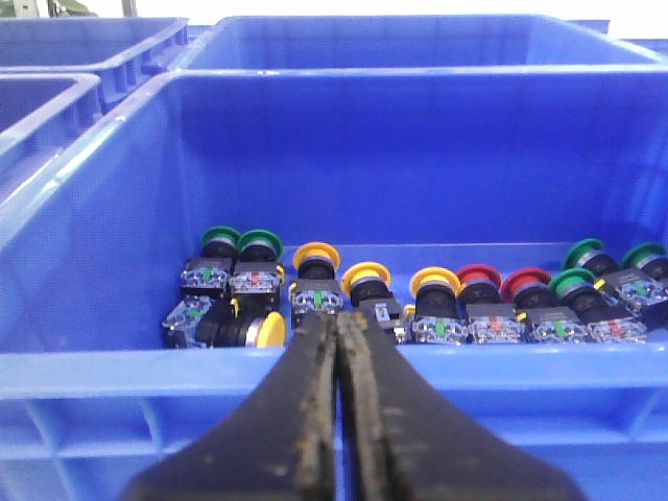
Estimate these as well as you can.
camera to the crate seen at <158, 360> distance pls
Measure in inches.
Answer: 5.4
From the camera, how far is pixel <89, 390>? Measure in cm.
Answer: 12.9
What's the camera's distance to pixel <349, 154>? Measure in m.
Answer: 0.431
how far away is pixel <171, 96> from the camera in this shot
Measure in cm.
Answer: 38.9
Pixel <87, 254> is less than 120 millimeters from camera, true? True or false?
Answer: False
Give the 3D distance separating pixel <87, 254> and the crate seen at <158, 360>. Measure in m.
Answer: 0.136
